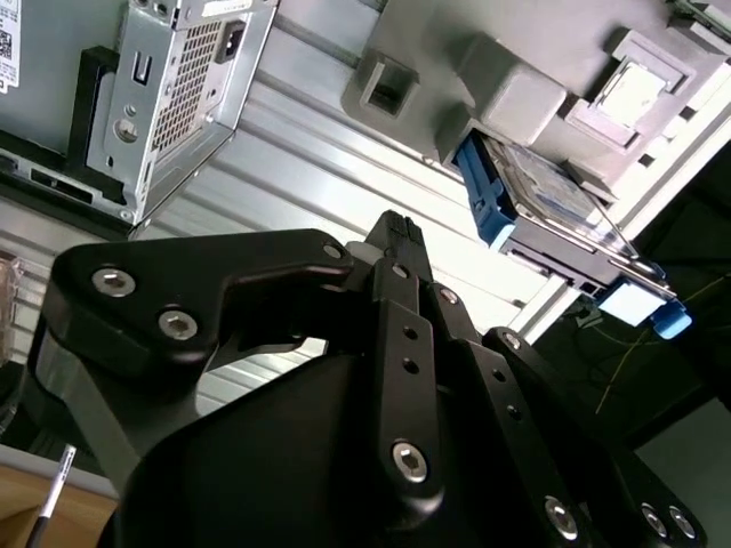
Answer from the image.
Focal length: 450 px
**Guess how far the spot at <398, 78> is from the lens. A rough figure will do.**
about 31 centimeters

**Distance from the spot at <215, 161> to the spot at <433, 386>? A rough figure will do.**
about 33 centimeters

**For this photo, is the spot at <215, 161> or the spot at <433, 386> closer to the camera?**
the spot at <433, 386>

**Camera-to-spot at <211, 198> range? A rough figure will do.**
about 39 centimeters

